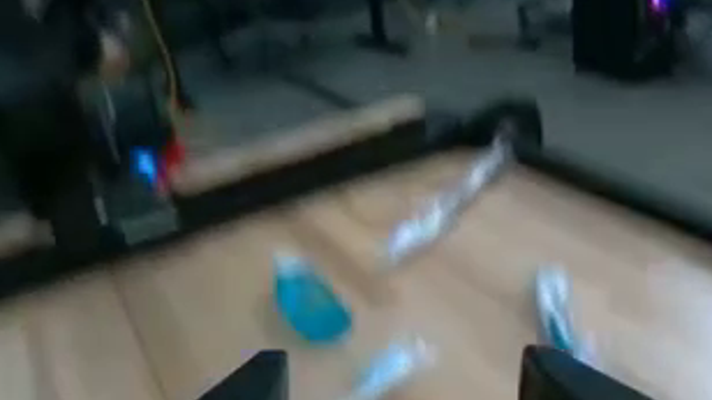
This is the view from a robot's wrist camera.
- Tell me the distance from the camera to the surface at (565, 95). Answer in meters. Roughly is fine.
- roughly 3.53 m
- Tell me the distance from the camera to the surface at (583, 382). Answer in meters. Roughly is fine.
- roughly 0.09 m
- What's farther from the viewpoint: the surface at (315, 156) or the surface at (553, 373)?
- the surface at (315, 156)
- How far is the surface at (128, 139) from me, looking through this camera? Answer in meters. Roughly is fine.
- roughly 0.65 m
